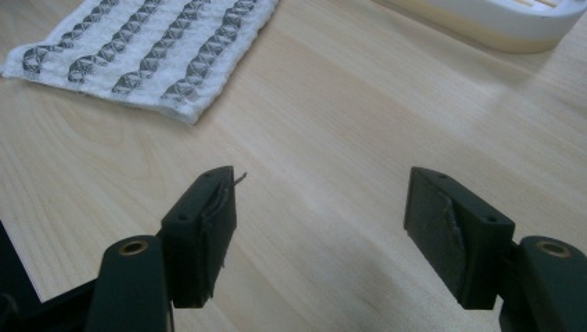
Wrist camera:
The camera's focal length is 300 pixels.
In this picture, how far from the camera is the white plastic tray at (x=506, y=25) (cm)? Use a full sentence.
The photo places the white plastic tray at (x=506, y=25) at a depth of 18 centimetres.
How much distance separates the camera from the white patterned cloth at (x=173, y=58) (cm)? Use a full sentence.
The distance from the camera to the white patterned cloth at (x=173, y=58) is 19 centimetres.
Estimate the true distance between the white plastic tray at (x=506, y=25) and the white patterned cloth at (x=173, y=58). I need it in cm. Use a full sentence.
The white plastic tray at (x=506, y=25) and the white patterned cloth at (x=173, y=58) are 20 centimetres apart.
